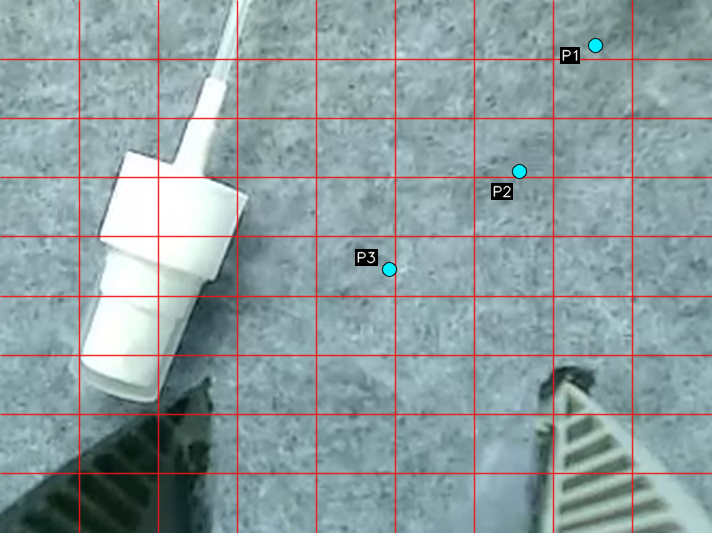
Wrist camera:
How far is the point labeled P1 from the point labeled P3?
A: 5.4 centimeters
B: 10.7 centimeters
A
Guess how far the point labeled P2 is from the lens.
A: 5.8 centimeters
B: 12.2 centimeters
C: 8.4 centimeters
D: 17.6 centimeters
D
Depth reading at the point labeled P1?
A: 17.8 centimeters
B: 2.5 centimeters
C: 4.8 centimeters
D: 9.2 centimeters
A
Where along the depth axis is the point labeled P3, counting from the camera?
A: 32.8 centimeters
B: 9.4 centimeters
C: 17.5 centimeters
C
